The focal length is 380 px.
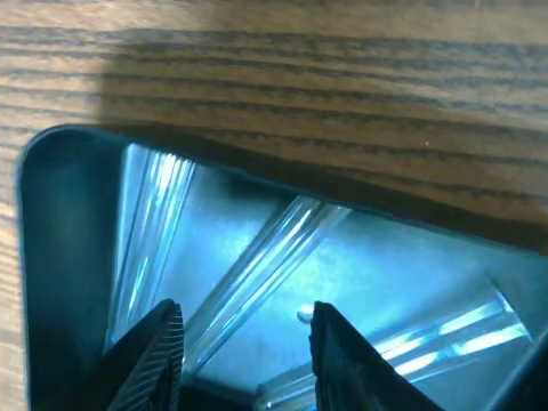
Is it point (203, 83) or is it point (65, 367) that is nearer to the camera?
point (203, 83)

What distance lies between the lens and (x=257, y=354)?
164 mm

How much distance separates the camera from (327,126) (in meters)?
0.123

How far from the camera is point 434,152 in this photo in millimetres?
123

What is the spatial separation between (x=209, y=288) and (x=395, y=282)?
7.3 cm

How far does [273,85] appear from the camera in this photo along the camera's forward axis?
0.121 meters

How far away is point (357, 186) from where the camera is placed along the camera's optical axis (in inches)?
5.07

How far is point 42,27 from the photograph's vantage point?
0.123 metres

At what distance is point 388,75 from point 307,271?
0.244ft

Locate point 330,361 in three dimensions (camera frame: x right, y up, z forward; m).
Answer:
(0.011, -0.032, 0.076)

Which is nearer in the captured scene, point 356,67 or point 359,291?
point 356,67

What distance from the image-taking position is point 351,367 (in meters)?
0.065

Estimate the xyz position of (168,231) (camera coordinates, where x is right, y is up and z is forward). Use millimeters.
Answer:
(-42, -10, 146)

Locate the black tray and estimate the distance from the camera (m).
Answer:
(53, 284), 0.124 m

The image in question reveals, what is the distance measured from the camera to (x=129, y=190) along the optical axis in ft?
0.460

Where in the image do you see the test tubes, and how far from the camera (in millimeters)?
(264, 257), 146 millimeters

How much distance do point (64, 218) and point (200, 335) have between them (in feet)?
0.258
